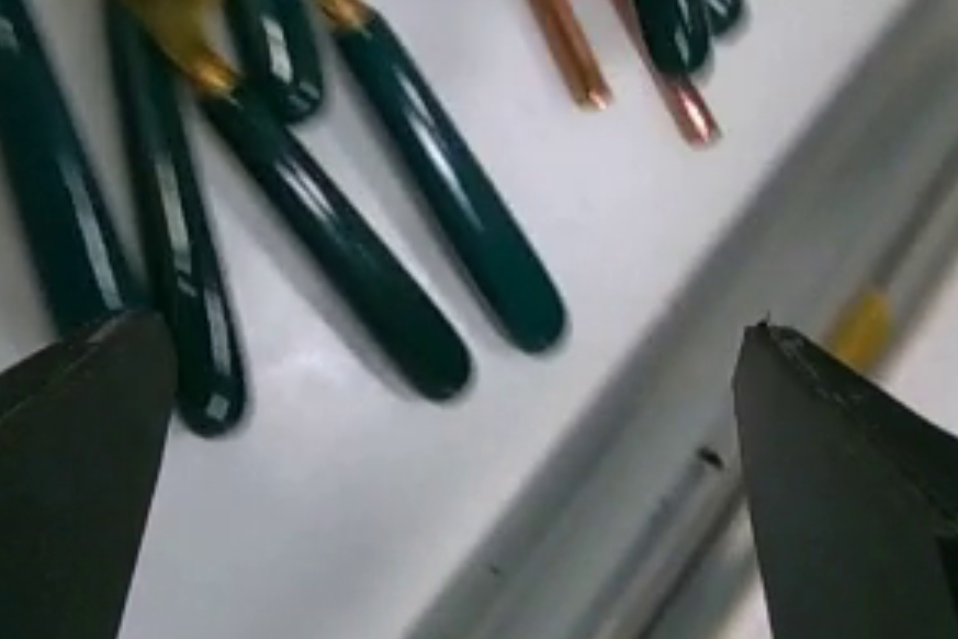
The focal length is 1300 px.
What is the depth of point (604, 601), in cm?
29.3
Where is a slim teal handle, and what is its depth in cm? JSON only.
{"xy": [182, 258], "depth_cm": 22.5}
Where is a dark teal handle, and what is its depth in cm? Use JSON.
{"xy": [462, 199], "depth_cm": 25.7}
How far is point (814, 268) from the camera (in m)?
0.342
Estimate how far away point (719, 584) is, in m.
0.313
